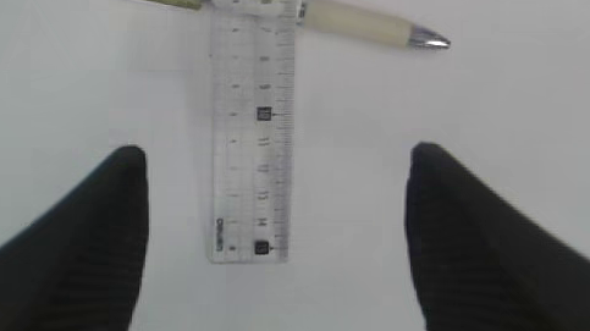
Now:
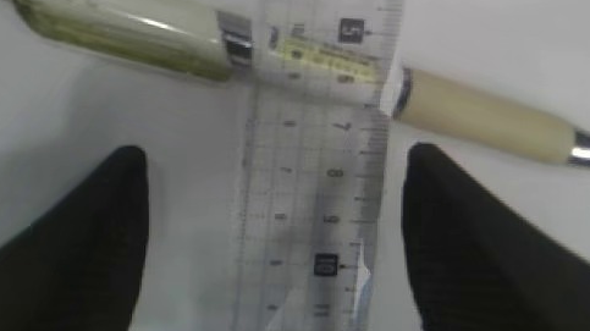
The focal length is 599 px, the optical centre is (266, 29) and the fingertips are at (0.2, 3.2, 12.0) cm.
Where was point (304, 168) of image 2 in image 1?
[245, 56]
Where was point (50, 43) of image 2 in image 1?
out of view
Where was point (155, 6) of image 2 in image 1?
out of view
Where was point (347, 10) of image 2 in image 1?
out of view
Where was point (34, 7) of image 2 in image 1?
out of view
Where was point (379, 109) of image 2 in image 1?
[288, 18]
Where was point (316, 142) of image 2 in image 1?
[251, 40]
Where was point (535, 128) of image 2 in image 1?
[385, 25]
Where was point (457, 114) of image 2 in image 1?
[335, 18]
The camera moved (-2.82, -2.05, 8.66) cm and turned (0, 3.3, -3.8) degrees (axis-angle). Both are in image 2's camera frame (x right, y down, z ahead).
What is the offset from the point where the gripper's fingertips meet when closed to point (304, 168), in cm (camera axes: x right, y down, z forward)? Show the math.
Match in image 1: (245, 56)
Lens distortion: small
Corrected for the turn = (245, 56) rotated by (0, -3.3, 3.8) degrees = (209, 53)
Parallax in y = 53 − 168 = -115 px
Pixels from centre = 53 − 29 = 24 px
Depth = (focal length × move down − pixels from centre × move ahead) / parallax = (599 × (-2.05) − 24 × 8.66) / (-115) = (-1227.95 − 207.84) / (-115) = -1435.79 / (-115) = 12.5 cm
Right of the camera = (x − centre x) × depth / focal length = (304 − 266) × 12.5 / 599 = 0.8 cm
Down from the camera = (y − centre y) × depth / focal length = (168 − 29) × 12.5 / 599 = 2.9 cm
Offset = (right, down, depth) − fingertips = (0.8, 2.9, 12.5) − (0.2, 3.2, 12.0) = (0.6, -0.3, 0.5) cm
Between the fingers? maybe
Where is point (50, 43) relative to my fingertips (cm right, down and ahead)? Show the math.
Match in image 1: out of view, so can't triangulate
Depth by eye ≈ 12.5 cm
Right of the camera = (x − centre x) × depth / focal length = (50 − 266) × 12.5 / 599 = -4.5 cm
Down from the camera = (y − centre y) × depth / focal length = (43 − 29) × 12.5 / 599 = 0.3 cm
Offset = (right, down, depth) − fingertips = (-4.5, 0.3, 12.5) − (0.2, 3.2, 12.0) = (-4.7, -2.9, 0.5) cm
Between the fingers? no
